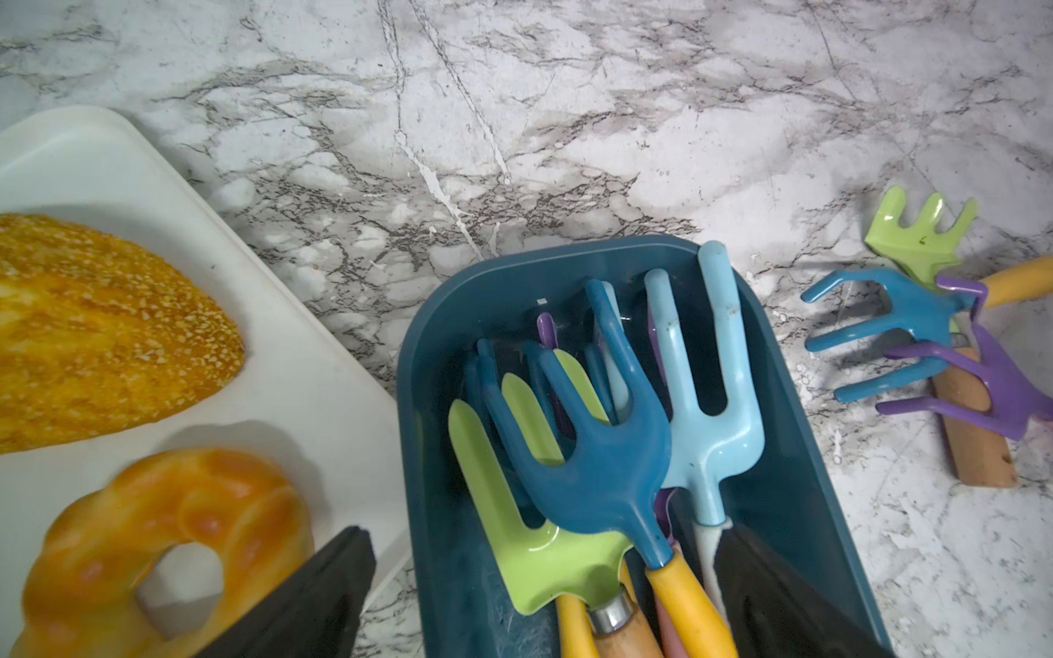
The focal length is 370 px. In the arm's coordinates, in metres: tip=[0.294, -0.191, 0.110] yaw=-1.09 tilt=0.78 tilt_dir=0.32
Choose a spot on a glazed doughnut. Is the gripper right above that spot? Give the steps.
Glazed doughnut: at (214, 497)
Spot straight below the gripper: (516, 511)
Error right in the picture ≈ -0.126 m
Error up in the picture ≈ 0.006 m
Picture right, in the arm's axes = (cos(yaw), sin(yaw)) = (cos(-1.09), sin(-1.09)) = (0.462, -0.887)
Picture up, in the arm's axes = (-sin(yaw), cos(yaw)) = (0.887, 0.462)
Move = error right × picture right + error up × picture up = -0.126 × (0.462, -0.887) + 0.006 × (0.887, 0.462) = (-0.053, 0.115) m
New position = tip + move = (0.294, -0.191) + (-0.053, 0.115) = (0.241, -0.076) m
Distance to move = √((-0.053)² + 0.115²) = 0.127 m
Lined up (within 0.02 m)? 0.127 ≥ 0.02, so no
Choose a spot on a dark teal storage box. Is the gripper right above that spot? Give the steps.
Dark teal storage box: at (780, 497)
Spot straight below the gripper: (516, 511)
Error right in the picture ≈ 0.116 m
Error up in the picture ≈ 0.004 m
Picture right, in the arm's axes = (cos(yaw), sin(yaw)) = (cos(-1.09), sin(-1.09)) = (0.462, -0.887)
Picture up, in the arm's axes = (-sin(yaw), cos(yaw)) = (0.887, 0.462)
Move = error right × picture right + error up × picture up = 0.116 × (0.462, -0.887) + 0.004 × (0.887, 0.462) = (0.057, -0.101) m
New position = tip + move = (0.294, -0.191) + (0.057, -0.101) = (0.351, -0.292) m
Distance to move = √(0.057² + (-0.101)²) = 0.116 m
Lined up (within 0.02 m)? 0.116 ≥ 0.02, so no
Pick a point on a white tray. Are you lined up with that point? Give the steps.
White tray: at (301, 407)
Spot straight below the gripper: (516, 511)
Error right in the picture ≈ -0.107 m
Error up in the picture ≈ 0.043 m
Picture right, in the arm's axes = (cos(yaw), sin(yaw)) = (cos(-1.09), sin(-1.09)) = (0.462, -0.887)
Picture up, in the arm's axes = (-sin(yaw), cos(yaw)) = (0.887, 0.462)
Move = error right × picture right + error up × picture up = -0.107 × (0.462, -0.887) + 0.043 × (0.887, 0.462) = (-0.011, 0.115) m
New position = tip + move = (0.294, -0.191) + (-0.011, 0.115) = (0.283, -0.076) m
Distance to move = √((-0.011)² + 0.115²) = 0.116 m
Lined up (within 0.02 m)? 0.116 ≥ 0.02, so no
